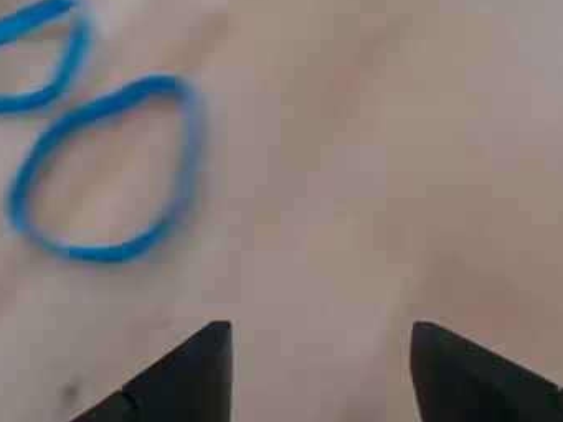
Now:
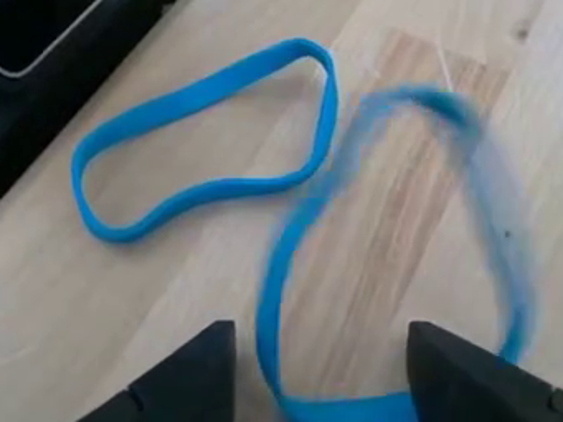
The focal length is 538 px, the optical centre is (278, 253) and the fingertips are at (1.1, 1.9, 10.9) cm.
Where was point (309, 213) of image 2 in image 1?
[61, 127]
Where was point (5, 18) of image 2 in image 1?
out of view
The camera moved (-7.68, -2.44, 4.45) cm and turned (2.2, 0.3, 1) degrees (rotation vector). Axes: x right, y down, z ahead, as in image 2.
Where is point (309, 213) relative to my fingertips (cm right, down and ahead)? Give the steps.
Match in image 1: (61, 127)
Lens distortion: small
Corrected for the turn = (61, 127) rotated by (-2.2, -0.3, -1) degrees = (58, 152)
Shift in x = 58 - 309 = -251 px
Pixels from centre = 58 - 278 = -220 px
Depth = (focal length · move right - pixels from centre · move ahead) / shift = (538 · (-7.68) - (-220) · 4.45) / (-251) = (-4131.84 - (-979)) / (-251) = -3152.84 / (-251) = 12.6 cm
Right of the camera = (x - centre x) · depth / focal length = (309 - 278) · 12.6 / 538 = 0.7 cm
Down from the camera = (y - centre y) · depth / focal length = (213 - 253) · 12.6 / 538 = -0.9 cm
Offset = (right, down, depth) - fingertips = (0.7, -0.9, 12.6) - (1.1, 1.9, 10.9) = (-0.4, -2.8, 1.7) cm
Between the fingers? no
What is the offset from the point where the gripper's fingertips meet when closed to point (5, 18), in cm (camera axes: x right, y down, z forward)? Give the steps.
Match in image 1: out of view, so can't triangulate
Estimated depth ≈ 11.8 cm
Right of the camera = (x - centre x) · depth / focal length = (5 - 278) · 11.8 / 538 = -6.0 cm
Down from the camera = (y - centre y) · depth / focal length = (18 - 253) · 11.8 / 538 = -5.2 cm
Offset = (right, down, depth) - fingertips = (-6.0, -5.2, 11.8) - (1.1, 1.9, 10.9) = (-7.1, -7.1, 0.9) cm
Between the fingers? no
